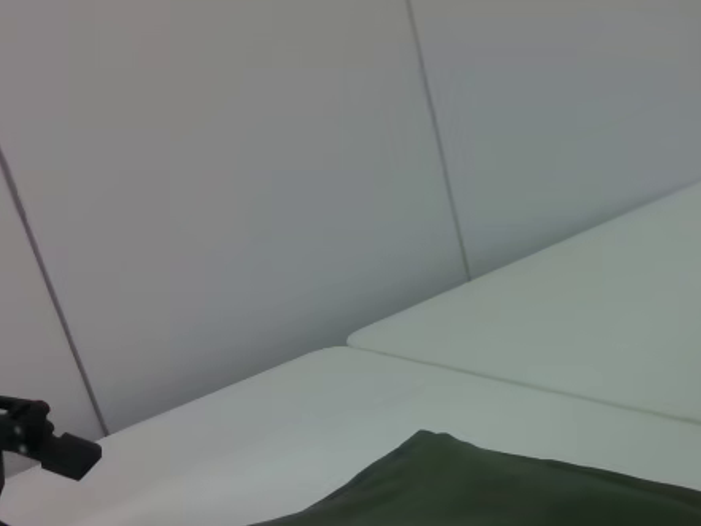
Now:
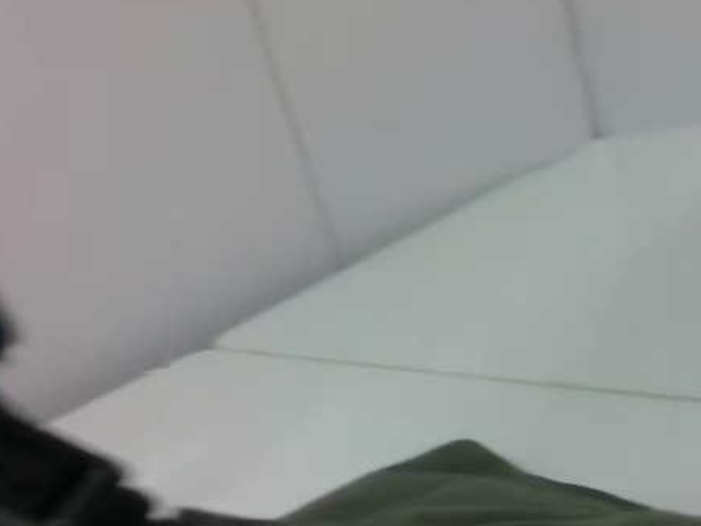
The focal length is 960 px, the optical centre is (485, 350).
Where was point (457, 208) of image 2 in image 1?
[585, 229]
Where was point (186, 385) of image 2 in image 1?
[320, 380]
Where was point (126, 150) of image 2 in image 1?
[283, 154]
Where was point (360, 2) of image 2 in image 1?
[511, 24]
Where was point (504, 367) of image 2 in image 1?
[629, 395]
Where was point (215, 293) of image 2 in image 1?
[350, 294]
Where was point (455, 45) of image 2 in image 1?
[599, 69]
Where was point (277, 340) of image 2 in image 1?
[406, 345]
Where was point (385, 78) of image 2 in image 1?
[528, 99]
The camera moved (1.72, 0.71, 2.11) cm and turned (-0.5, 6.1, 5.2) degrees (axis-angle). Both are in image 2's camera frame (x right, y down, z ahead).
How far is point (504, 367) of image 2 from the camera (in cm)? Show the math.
Match in image 1: (629, 395)
Lens distortion: small
With the camera's turn undone = (629, 395) rotated by (0.5, -6.1, -5.2) degrees = (529, 378)
Shift in x = 529 - 504 = 25 px
Pixels from centre = 529 - 485 = 44 px
Depth = (focal length * move right - pixels from centre * move ahead) / shift = (960 * 1.72 - 44 * 2.11) / 25 = (1651.2 - 92.84) / 25 = 1558.36 / 25 = 62.3 cm
